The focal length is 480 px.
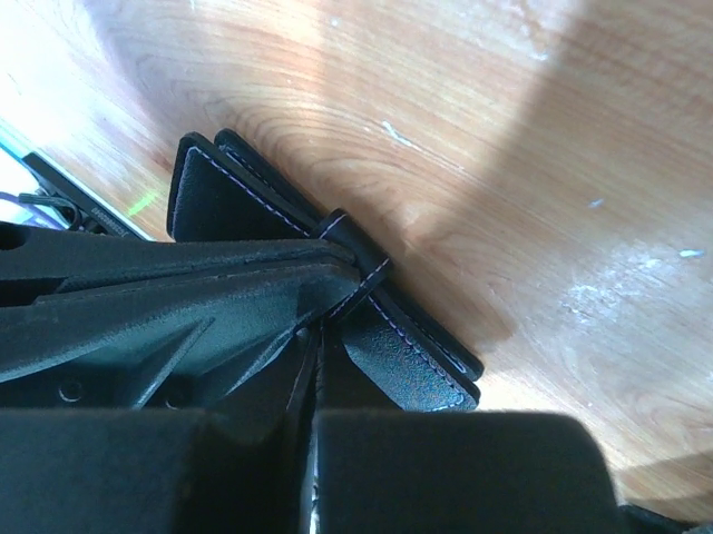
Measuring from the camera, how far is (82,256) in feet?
0.361

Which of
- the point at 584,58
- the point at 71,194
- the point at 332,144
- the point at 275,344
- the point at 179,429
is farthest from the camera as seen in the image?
the point at 71,194

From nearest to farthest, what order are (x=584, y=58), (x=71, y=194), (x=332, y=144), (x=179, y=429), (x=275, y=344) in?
(x=179, y=429) → (x=584, y=58) → (x=332, y=144) → (x=275, y=344) → (x=71, y=194)

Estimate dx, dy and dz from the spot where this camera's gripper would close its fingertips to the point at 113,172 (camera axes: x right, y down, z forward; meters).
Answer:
(-0.120, -0.070, 0.104)

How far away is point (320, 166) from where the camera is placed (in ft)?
0.391

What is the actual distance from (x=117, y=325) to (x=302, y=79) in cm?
6.7

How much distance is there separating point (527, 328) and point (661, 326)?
0.030 m

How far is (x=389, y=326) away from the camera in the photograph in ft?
0.425

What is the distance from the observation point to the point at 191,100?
0.137 metres

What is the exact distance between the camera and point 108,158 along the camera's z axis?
23.8 centimetres

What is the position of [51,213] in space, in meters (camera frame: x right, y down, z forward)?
(-0.232, -0.041, 0.354)

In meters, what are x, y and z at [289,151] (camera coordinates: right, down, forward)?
(-0.018, -0.030, 0.124)

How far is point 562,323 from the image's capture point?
0.340 ft

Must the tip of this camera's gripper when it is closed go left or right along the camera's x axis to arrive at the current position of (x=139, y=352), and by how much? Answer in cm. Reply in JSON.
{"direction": "left", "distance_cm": 4.3}

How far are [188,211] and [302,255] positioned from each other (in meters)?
0.048

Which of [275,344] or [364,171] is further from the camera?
[275,344]

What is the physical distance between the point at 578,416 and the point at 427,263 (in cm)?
5.8

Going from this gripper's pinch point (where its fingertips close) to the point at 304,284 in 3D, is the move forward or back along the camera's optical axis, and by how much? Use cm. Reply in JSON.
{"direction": "back", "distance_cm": 3.5}

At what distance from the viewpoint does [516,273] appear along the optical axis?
0.333 ft

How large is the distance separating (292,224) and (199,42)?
4.9 centimetres

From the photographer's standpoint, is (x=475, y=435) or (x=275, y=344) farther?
(x=275, y=344)

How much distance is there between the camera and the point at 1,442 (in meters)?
0.032

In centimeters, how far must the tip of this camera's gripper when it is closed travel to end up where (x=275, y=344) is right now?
2.2

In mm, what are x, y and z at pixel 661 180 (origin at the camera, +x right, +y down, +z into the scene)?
(42, -12, 67)

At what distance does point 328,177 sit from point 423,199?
0.095 feet

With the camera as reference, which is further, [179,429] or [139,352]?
[139,352]

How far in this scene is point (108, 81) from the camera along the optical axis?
0.545 feet
